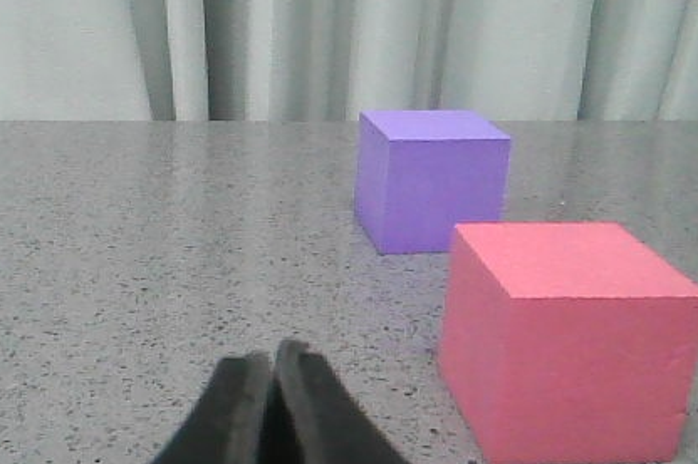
If tape were laid horizontally from the left edge of the picture, which would it reach only using more tape, the purple cube at pixel (430, 163) or the pink-red cube at pixel (572, 334)?
the pink-red cube
If the purple cube at pixel (430, 163) and the pink-red cube at pixel (572, 334) were slid sideways until both sat on one line of sight from the camera, which would block the view of the other, the purple cube at pixel (430, 163) or the pink-red cube at pixel (572, 334)?
the pink-red cube
Knock the pink-red cube at pixel (572, 334) into the purple cube at pixel (430, 163): which way does the purple cube at pixel (430, 163) go on camera, right or left?
left
To make 'the purple cube at pixel (430, 163) is ___ the camera than the pink-red cube at pixel (572, 334)' false, which would you put in the blank, closer to or farther from?
closer to
